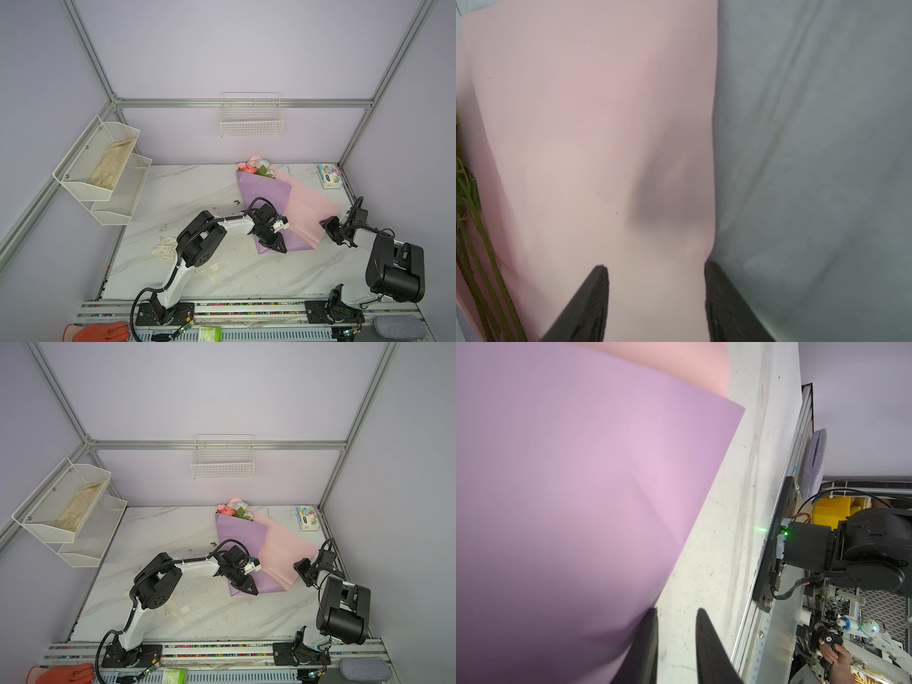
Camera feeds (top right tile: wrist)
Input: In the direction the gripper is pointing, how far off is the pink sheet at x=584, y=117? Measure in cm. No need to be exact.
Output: ~7 centimeters
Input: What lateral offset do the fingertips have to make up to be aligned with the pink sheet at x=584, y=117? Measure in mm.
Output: left: 42 millimeters
